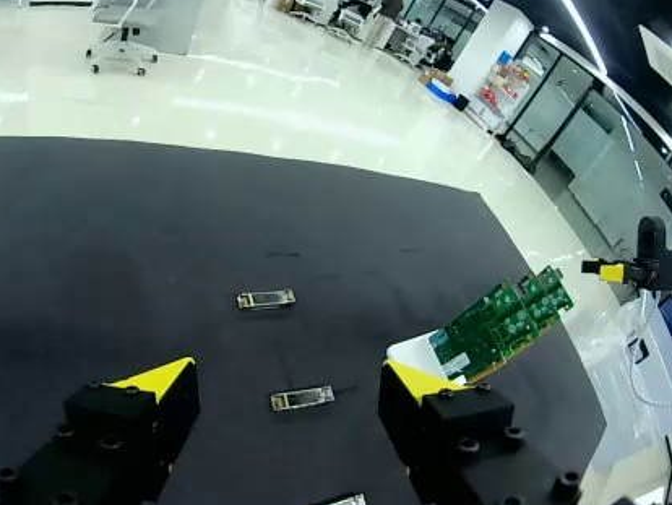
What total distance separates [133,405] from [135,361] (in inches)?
8.14

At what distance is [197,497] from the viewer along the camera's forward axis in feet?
0.62

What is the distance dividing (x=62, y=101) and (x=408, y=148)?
9.092 ft

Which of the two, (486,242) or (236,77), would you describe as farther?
(236,77)

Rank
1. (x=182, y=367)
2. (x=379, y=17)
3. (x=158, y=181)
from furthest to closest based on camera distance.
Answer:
(x=379, y=17) → (x=158, y=181) → (x=182, y=367)

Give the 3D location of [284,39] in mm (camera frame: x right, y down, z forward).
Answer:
(-587, -2688, 3690)

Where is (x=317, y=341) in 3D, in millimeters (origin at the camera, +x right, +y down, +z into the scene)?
(-18, 90, 336)

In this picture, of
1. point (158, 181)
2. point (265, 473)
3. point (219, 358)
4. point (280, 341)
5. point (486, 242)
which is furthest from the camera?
point (486, 242)

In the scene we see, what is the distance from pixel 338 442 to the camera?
0.28m

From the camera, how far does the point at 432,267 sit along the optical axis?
20.54 inches

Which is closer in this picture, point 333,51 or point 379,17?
point 333,51

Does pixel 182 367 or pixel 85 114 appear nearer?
pixel 182 367

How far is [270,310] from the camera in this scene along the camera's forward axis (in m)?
0.33

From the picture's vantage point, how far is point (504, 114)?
184.65 inches

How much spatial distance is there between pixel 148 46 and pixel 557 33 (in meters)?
6.00

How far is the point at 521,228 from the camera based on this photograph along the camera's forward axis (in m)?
3.13

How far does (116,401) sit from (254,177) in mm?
409

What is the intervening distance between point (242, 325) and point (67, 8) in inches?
160.50

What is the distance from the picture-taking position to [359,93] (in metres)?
3.48

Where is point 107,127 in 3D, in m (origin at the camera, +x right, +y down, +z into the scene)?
(-1.148, -0.636, 1.372)

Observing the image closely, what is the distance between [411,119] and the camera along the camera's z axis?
147.61 inches

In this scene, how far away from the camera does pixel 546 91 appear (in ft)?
14.88

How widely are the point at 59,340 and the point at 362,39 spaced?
671.0 cm
